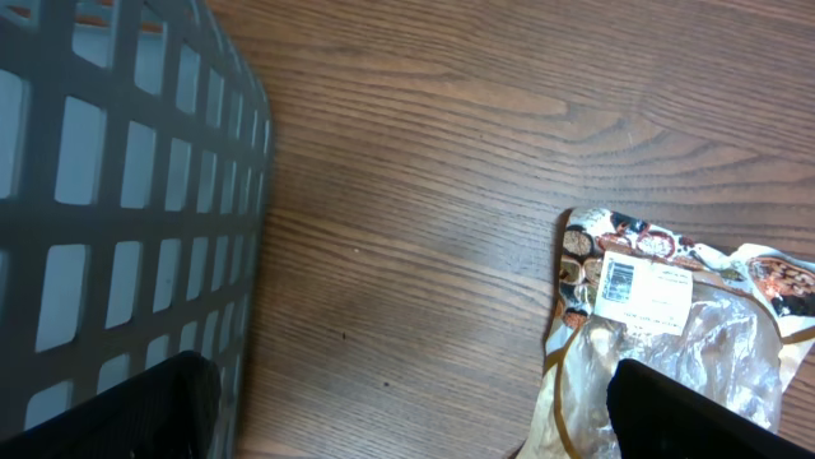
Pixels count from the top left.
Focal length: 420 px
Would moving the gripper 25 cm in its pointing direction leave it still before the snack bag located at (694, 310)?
no
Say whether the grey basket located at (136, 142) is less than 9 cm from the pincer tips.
no
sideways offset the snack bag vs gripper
right: 16.8 cm
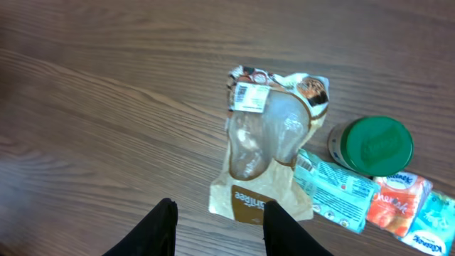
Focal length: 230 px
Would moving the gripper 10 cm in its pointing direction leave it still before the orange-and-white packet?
yes
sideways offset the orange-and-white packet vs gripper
right: 21.0 cm
